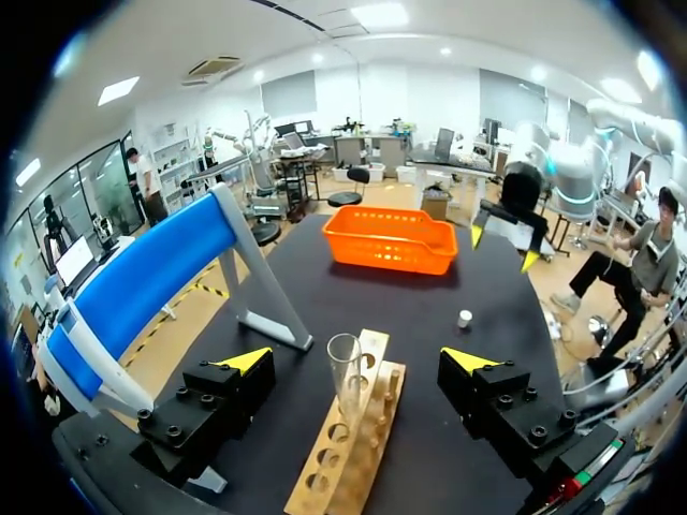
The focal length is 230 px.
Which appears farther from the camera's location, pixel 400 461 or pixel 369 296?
pixel 369 296

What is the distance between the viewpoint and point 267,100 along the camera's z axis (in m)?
4.471

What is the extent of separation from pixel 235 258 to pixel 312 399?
2.076m

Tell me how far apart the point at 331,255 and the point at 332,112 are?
5.291 metres

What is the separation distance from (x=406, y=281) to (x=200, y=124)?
208.70 inches

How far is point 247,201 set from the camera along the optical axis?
292.1 cm

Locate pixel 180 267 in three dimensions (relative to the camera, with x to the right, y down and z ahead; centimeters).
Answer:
(-17.5, -0.1, 18.1)

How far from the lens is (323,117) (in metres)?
4.517

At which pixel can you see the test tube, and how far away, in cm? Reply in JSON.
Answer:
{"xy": [344, 376], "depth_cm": 13.7}

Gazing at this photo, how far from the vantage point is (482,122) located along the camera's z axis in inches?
143.54

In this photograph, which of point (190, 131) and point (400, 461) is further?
point (190, 131)

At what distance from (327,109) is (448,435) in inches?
227.51

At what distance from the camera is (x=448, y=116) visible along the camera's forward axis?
377.7 centimetres

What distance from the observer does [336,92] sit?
4063 mm

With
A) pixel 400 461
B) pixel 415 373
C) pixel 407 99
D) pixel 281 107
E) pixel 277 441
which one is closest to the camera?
pixel 400 461

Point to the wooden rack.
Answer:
(370, 439)

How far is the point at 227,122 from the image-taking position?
389.0 cm

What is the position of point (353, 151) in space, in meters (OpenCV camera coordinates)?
(-0.016, -2.060, 3.641)

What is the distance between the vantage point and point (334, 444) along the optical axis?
170 millimetres
